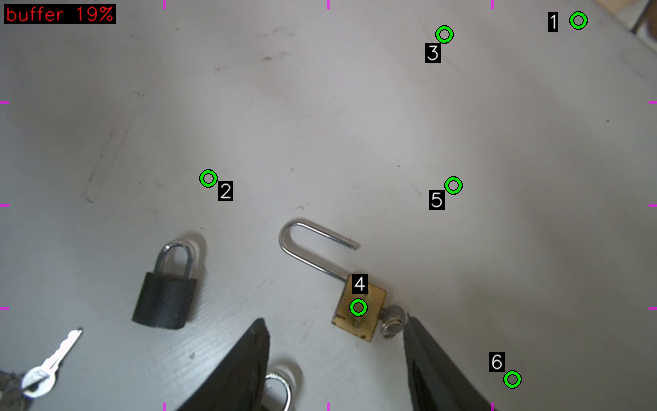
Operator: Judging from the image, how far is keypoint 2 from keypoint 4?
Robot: 14.0 cm.
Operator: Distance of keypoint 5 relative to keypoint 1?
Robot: 19.5 cm.
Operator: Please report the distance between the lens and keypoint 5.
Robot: 17.0 cm.
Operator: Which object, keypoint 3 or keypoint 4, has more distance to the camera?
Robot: Keypoint 3.
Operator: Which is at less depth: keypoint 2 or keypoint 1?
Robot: Keypoint 2.
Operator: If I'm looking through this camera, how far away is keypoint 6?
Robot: 14.0 cm.
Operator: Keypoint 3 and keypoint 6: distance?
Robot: 24.9 cm.
